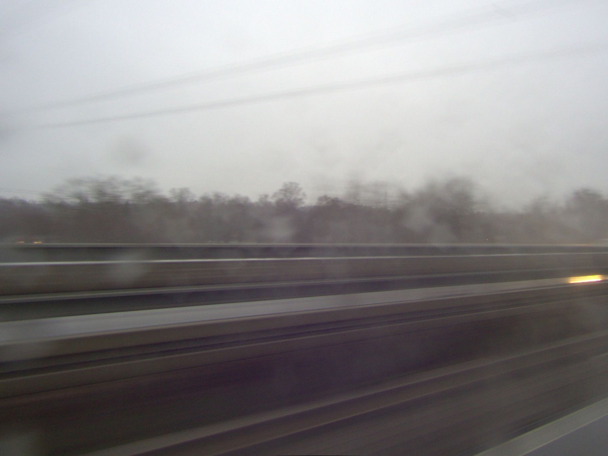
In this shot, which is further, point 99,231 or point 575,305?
point 575,305

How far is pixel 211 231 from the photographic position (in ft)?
13.7

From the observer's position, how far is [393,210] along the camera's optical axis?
26.7 meters

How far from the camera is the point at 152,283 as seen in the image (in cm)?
269

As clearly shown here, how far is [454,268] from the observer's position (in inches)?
169

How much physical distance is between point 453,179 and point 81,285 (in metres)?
32.1

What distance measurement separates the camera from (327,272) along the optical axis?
11.2 feet

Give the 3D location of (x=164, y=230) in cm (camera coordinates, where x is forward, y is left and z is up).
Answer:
(370, 135, -2)

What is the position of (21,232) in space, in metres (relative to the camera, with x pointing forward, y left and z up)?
(3.44, 2.51, -0.04)

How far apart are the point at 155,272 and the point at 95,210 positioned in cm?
140

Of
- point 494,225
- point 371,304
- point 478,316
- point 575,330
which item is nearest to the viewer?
point 371,304

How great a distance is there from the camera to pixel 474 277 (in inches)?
251

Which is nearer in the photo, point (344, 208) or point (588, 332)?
point (588, 332)

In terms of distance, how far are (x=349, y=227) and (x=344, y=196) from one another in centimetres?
363

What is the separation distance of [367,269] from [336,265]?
37 cm

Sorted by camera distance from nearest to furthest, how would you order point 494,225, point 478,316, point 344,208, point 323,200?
point 478,316
point 344,208
point 323,200
point 494,225

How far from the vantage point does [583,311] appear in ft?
19.6

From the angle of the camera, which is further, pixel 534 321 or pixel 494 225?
pixel 494 225

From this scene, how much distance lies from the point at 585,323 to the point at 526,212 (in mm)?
35814

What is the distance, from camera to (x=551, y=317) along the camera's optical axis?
5.39 metres

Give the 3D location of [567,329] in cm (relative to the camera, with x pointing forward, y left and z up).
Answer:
(519, -376, -139)

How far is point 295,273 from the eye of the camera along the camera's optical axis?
3317 millimetres

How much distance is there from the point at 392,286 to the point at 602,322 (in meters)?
3.33
